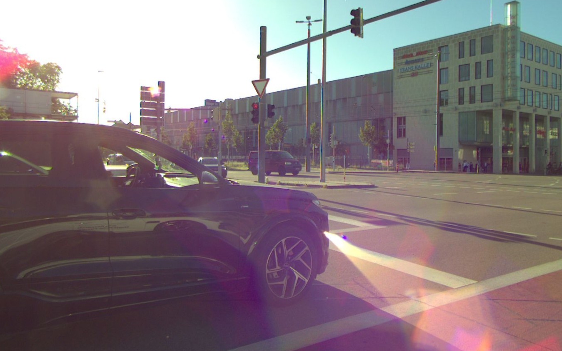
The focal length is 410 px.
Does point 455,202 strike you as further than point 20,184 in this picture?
Yes

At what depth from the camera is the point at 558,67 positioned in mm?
75353

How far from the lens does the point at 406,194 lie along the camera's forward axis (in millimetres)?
14493

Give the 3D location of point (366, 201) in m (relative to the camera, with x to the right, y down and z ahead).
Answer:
(2.43, 0.69, 12.17)

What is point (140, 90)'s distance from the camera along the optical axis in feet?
103

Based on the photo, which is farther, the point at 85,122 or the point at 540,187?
the point at 540,187

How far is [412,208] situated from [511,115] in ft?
212

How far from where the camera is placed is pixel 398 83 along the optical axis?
7449 cm

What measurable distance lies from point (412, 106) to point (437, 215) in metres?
66.6

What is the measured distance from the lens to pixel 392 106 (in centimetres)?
7558

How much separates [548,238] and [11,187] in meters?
8.33

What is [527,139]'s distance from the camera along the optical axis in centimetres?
6942

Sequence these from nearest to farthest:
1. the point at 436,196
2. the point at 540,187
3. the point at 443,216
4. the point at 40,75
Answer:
the point at 443,216, the point at 436,196, the point at 540,187, the point at 40,75

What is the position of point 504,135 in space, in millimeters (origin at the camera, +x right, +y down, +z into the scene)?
(36654, -6501, 71504)

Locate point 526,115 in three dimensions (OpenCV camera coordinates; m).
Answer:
(39.02, -9.42, 69.40)

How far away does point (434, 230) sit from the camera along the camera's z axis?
319 inches

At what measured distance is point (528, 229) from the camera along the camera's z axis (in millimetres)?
8567

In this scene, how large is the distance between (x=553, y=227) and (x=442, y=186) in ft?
33.6

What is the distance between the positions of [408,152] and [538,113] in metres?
23.2

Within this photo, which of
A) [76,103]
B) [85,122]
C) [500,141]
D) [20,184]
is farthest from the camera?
[500,141]

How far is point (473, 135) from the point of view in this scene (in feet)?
215

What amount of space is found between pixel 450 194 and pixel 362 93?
68142mm

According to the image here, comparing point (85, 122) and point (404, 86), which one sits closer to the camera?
point (85, 122)
